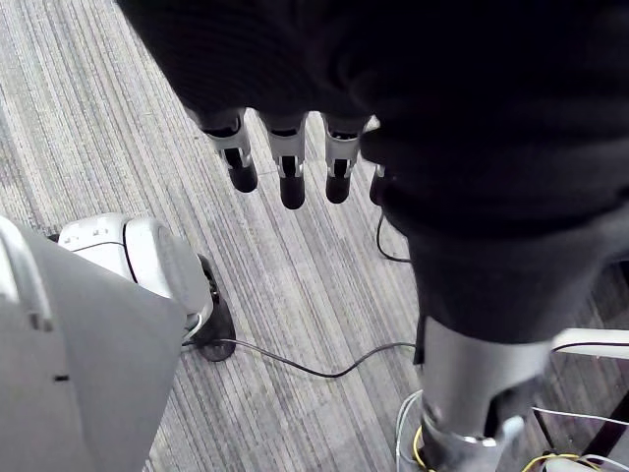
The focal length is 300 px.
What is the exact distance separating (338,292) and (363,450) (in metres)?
0.321

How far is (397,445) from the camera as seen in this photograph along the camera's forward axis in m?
0.641

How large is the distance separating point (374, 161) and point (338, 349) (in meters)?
0.595

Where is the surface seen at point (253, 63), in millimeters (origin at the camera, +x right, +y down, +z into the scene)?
(-16, -42, 68)

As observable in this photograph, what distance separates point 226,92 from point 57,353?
0.277 ft

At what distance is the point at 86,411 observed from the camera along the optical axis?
0.089 metres

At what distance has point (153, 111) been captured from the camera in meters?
0.538

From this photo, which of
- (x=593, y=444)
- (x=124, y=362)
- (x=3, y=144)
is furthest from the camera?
(x=593, y=444)

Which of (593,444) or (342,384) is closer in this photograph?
(342,384)

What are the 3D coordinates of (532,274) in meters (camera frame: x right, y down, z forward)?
(0.045, 0.006, 0.064)

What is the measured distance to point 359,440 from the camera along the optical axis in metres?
0.612

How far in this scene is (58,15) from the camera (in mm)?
496

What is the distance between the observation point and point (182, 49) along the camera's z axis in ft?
0.222

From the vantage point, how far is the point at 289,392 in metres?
0.572

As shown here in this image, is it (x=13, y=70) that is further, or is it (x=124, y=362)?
(x=13, y=70)

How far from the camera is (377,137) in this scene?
0.222ft

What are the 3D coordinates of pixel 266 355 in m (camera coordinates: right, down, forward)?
(-0.105, 0.202, 0.566)

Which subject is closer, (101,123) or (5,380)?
(5,380)

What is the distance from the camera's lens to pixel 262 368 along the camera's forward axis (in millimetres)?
560

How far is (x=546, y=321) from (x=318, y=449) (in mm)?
631

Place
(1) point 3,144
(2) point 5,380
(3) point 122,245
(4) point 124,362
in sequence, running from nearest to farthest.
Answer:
(2) point 5,380 → (4) point 124,362 → (3) point 122,245 → (1) point 3,144

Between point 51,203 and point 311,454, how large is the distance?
0.623m

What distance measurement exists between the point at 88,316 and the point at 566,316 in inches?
5.49
